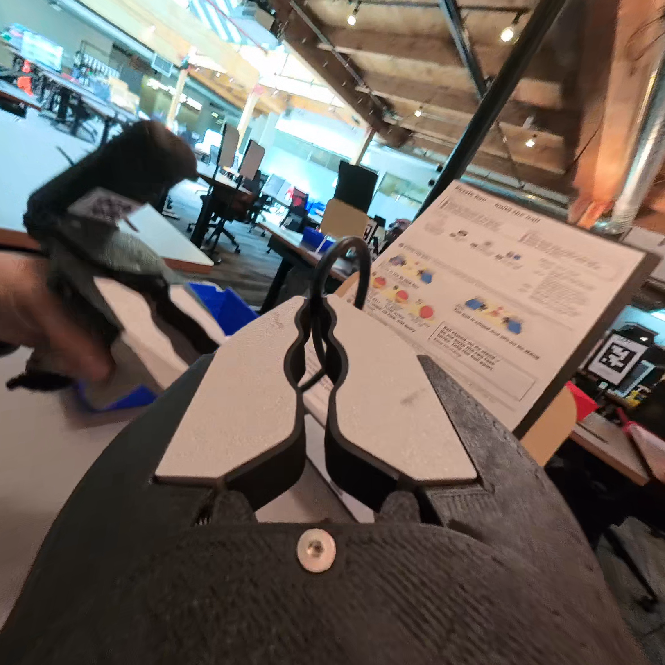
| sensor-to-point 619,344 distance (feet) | 7.0 |
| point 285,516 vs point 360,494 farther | point 285,516 |
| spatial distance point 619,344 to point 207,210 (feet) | 11.6 |
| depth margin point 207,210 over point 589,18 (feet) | 3.5 |
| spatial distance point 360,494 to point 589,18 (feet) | 11.6 |
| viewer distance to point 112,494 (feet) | 0.2 |
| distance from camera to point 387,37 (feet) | 15.2 |
